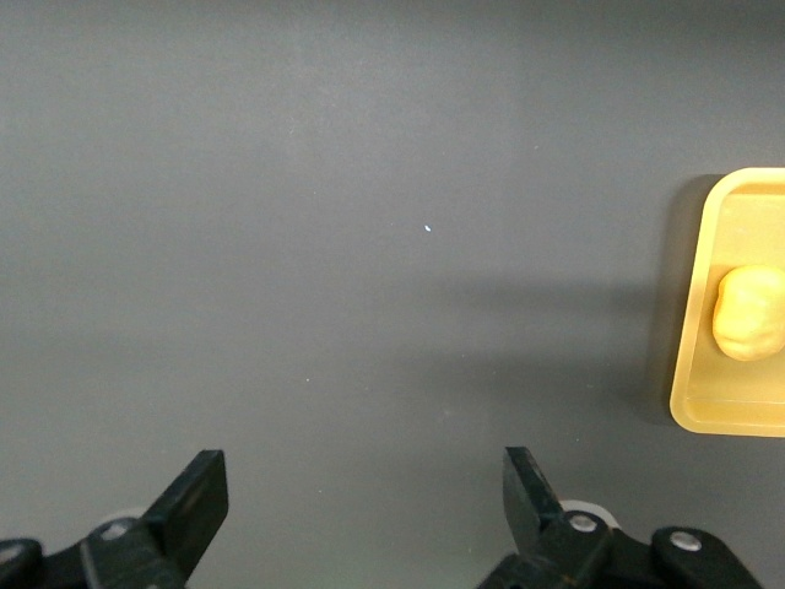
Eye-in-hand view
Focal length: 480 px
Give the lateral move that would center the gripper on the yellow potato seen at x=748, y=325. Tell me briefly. Measured left/right from the fingertips, the yellow potato seen at x=748, y=325 sits 33.3 centimetres right.
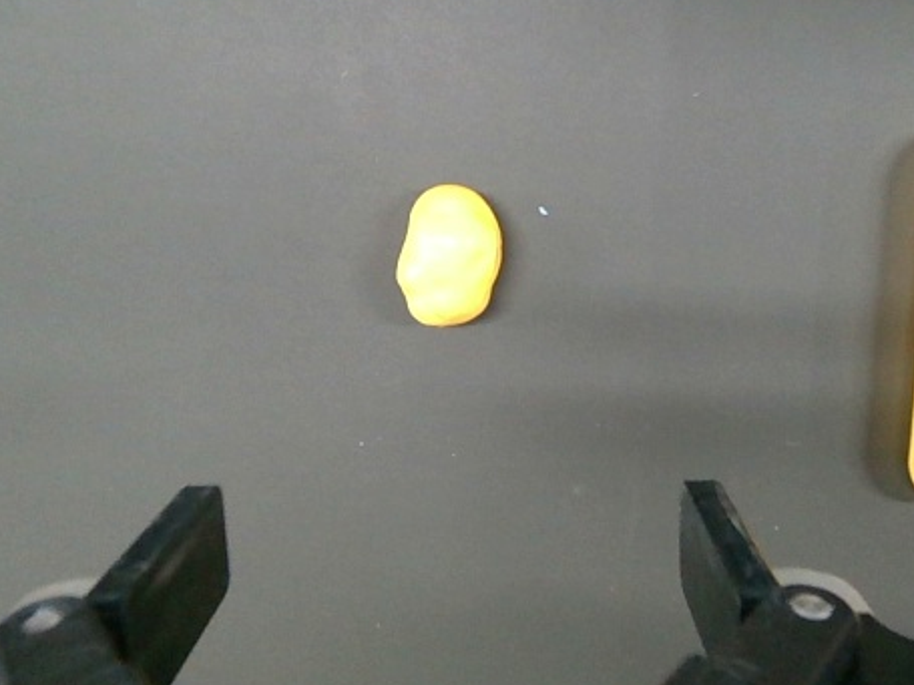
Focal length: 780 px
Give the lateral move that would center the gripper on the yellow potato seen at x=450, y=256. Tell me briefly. Measured left/right from the fingertips, the yellow potato seen at x=450, y=256 sits 2.4 centimetres left.
